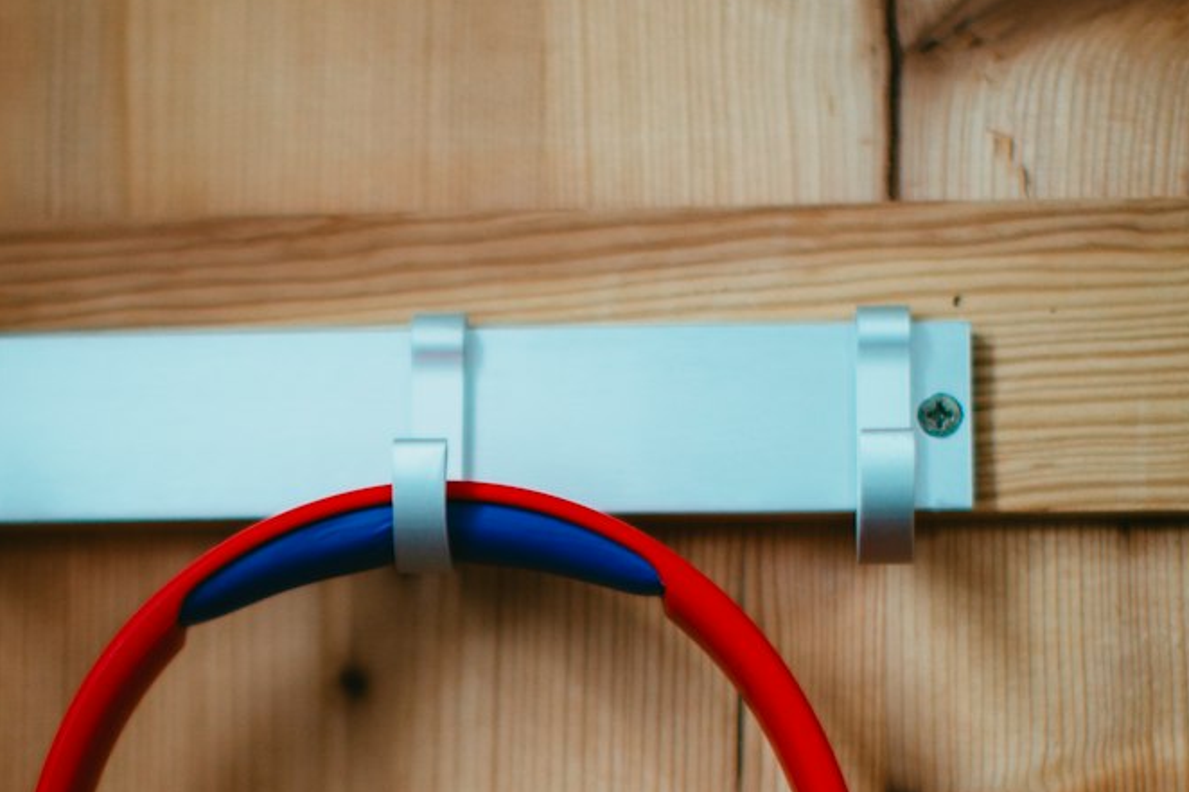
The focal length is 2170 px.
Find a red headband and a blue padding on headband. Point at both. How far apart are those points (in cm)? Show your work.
Red headband: pixel (686, 613), depth ~ 35.2 cm
Blue padding on headband: pixel (379, 545), depth ~ 36.6 cm
Difference across the image ~ 5.1 cm
Depth difference = 36.6 - 35.2 = 1.4 cm
Total distance = sqrt(difference across the image**2 + depth difference**2) = sqrt(5.1**2 + 1.4**2) = 5.3 cm
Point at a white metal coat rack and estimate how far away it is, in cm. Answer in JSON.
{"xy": [207, 433], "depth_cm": 40.2}
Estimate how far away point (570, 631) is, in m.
0.406
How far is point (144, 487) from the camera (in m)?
0.403
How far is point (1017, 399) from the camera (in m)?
0.389
